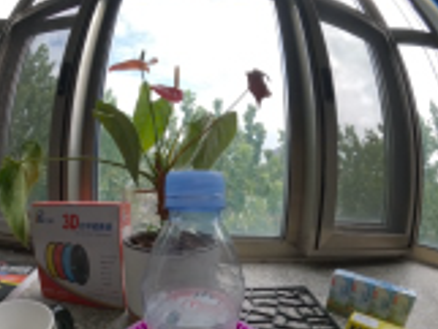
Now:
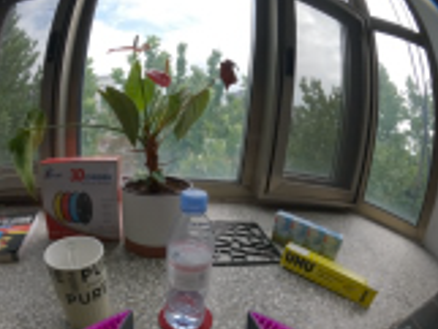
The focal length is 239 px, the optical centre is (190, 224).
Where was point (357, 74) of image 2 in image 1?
[394, 97]
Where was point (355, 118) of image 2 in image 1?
[400, 148]
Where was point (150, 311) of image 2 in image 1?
out of view
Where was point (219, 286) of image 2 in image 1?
out of view
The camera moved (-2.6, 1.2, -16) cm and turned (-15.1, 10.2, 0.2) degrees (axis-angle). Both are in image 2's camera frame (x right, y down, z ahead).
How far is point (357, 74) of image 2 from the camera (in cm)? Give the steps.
Match in image 1: (394, 97)
Lens distortion: too large to triangulate
Estimated depth ≈ 72.9 cm
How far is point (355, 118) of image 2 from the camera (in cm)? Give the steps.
Match in image 1: (400, 148)
Lens distortion: too large to triangulate
Estimated depth ≈ 83.6 cm
